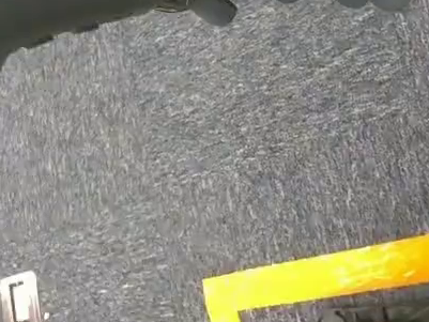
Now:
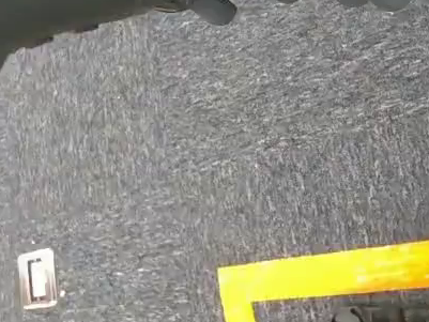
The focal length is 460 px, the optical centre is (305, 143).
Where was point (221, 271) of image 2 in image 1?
[207, 282]
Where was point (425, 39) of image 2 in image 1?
[393, 43]
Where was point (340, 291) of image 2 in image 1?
[324, 294]
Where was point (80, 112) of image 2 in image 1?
[58, 132]
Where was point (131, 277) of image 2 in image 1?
[115, 294]
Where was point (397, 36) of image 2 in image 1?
[366, 42]
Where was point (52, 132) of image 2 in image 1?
[30, 153]
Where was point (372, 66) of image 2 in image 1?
[344, 72]
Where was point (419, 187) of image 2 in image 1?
[396, 187]
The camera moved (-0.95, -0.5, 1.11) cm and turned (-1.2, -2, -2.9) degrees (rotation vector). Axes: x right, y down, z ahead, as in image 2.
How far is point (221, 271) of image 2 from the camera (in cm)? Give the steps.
Match in image 1: (207, 282)
Lens distortion: small
Corrected for the turn = (207, 282) rotated by (1.2, 2, 2.9) degrees = (218, 266)
Shift in y = 266 - 271 = -5 px, too small to triangulate
Depth ~ 71.5 cm
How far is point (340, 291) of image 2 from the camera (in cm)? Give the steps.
Match in image 1: (324, 294)
Lens distortion: small
Corrected for the turn = (324, 294) rotated by (1.2, 2, 2.9) degrees = (333, 285)
Shift in x = 333 - 340 = -7 px, too small to triangulate
Depth ~ 61.2 cm
